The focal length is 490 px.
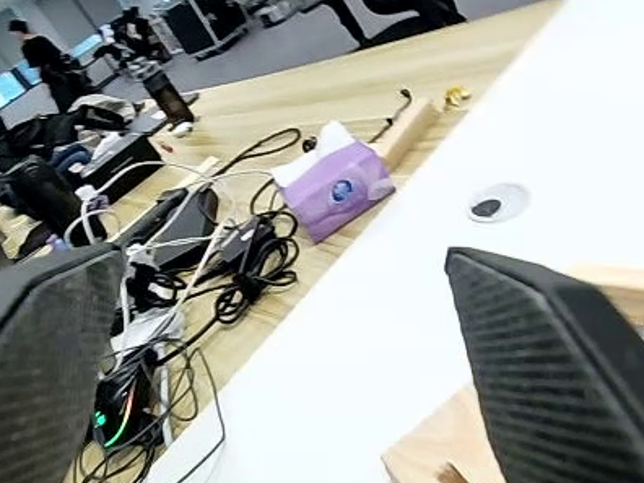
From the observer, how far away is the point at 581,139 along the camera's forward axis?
47.9 centimetres

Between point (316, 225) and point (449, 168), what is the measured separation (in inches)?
6.21

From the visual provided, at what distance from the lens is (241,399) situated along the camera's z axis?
41.1 centimetres

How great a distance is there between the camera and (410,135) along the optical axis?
0.627 metres

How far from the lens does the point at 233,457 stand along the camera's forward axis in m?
0.369

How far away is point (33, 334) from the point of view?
64mm

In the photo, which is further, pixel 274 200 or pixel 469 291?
pixel 274 200

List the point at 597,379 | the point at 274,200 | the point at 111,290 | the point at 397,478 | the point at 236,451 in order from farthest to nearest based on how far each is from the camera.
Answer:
1. the point at 274,200
2. the point at 236,451
3. the point at 397,478
4. the point at 111,290
5. the point at 597,379

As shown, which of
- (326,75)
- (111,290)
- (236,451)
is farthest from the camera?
(326,75)

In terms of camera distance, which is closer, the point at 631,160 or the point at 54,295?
the point at 54,295

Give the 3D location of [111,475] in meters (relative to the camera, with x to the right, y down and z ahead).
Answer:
(-0.180, 0.201, 0.408)

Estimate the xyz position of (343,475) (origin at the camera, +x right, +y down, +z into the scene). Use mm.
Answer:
(14, 153, 321)

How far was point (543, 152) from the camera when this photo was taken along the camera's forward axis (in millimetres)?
487

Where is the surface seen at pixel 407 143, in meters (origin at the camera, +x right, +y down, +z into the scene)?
(0.106, -0.122, 0.624)

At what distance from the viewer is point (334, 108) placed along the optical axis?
84.2 cm

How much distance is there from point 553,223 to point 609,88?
203 mm

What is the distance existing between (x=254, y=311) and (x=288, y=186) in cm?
15.1

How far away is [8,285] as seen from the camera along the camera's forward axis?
2.66 inches

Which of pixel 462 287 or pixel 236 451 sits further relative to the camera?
pixel 236 451

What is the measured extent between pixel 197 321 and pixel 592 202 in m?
0.391

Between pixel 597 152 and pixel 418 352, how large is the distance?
249mm

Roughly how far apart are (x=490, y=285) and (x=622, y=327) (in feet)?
0.063

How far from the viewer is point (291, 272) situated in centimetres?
52.6
